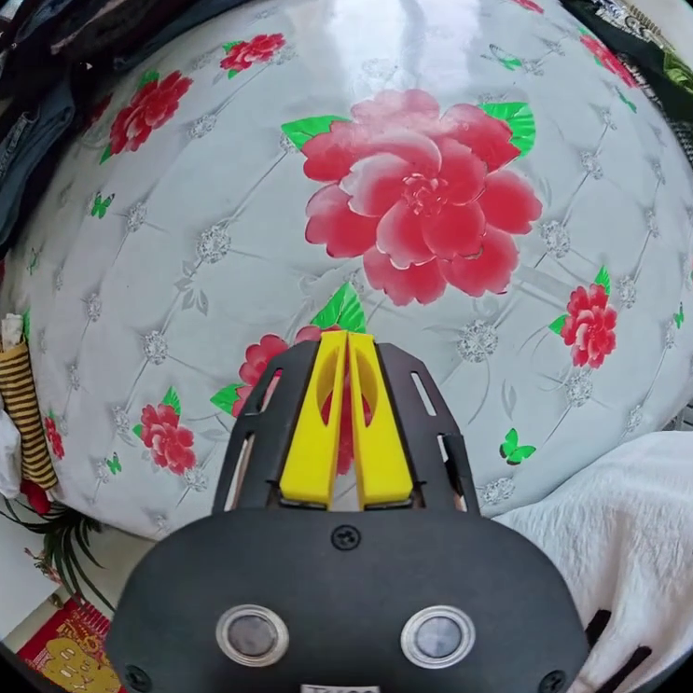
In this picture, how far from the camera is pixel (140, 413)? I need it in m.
About 0.234 m.
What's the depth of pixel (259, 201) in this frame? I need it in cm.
About 19.6 cm from the camera.
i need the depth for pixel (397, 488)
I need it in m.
The depth is 0.063 m.
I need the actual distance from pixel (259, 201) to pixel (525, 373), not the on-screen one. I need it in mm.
Looks like 269 mm.
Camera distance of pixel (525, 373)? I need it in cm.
The camera is 19.2 cm from pixel (525, 373).
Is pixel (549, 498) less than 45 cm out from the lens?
Yes.
